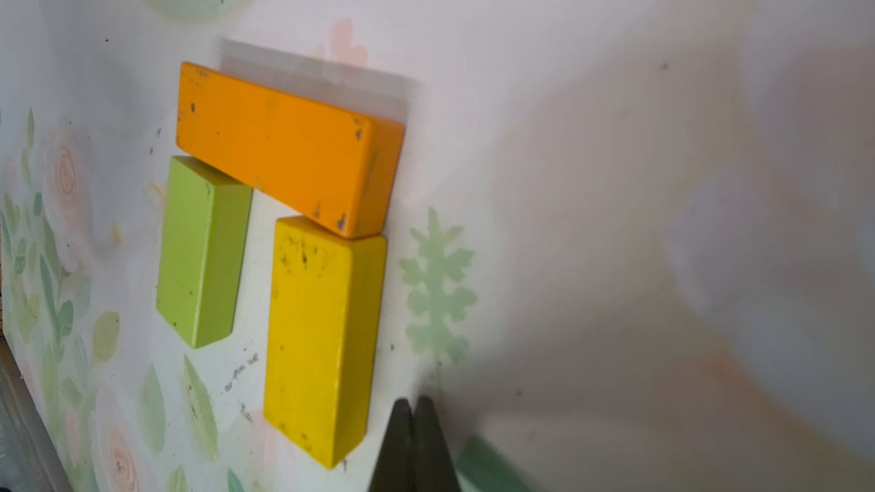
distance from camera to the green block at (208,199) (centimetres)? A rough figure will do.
12 centimetres
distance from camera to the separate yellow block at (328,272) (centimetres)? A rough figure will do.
9 centimetres
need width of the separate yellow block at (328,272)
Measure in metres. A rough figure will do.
0.03 metres
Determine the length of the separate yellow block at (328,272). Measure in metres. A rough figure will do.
0.06 metres
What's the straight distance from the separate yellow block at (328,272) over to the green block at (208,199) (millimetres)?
56 millimetres
